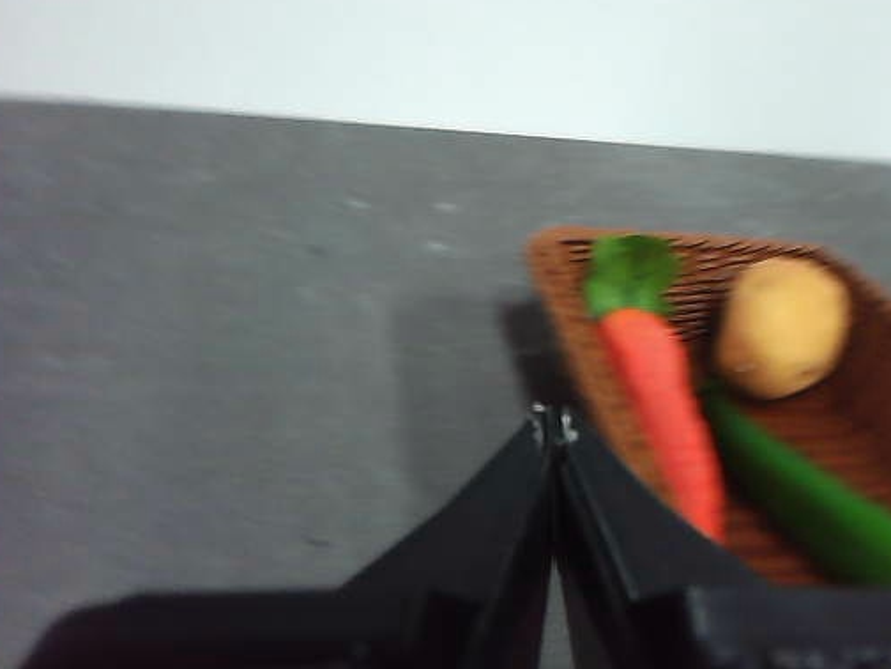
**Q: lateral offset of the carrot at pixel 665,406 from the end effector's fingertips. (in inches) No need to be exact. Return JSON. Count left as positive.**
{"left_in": -2}

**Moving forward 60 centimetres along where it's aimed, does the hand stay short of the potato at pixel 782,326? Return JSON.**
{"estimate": false}

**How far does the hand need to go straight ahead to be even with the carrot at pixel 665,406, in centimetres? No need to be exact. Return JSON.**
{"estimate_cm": 19}

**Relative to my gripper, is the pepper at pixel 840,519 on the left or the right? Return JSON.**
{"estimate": "right"}

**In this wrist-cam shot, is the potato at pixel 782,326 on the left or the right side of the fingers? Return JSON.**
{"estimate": "right"}

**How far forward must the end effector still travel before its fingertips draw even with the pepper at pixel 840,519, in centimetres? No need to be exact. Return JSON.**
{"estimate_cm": 13}

